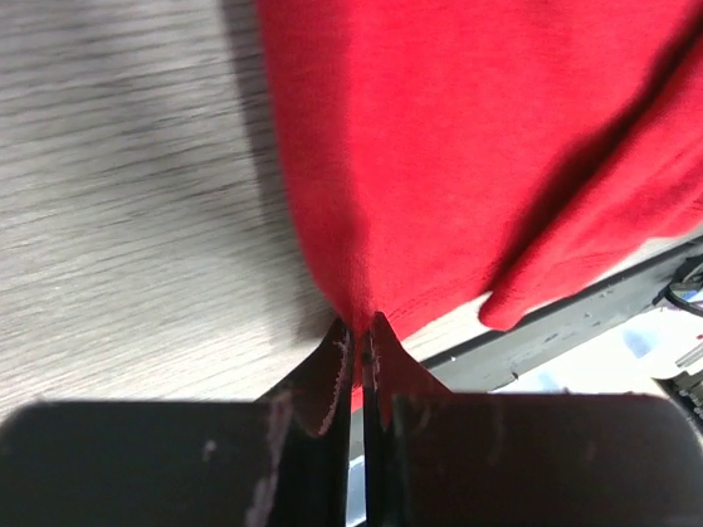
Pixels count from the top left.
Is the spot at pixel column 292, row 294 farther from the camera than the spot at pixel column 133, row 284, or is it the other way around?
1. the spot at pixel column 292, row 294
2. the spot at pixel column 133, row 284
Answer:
1
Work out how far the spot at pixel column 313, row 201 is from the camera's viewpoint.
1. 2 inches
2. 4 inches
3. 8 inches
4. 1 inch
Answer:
2
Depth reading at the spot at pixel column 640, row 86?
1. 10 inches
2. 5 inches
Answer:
2
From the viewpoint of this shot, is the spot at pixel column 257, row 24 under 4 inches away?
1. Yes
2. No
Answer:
1
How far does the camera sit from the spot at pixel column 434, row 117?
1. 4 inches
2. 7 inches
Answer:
1
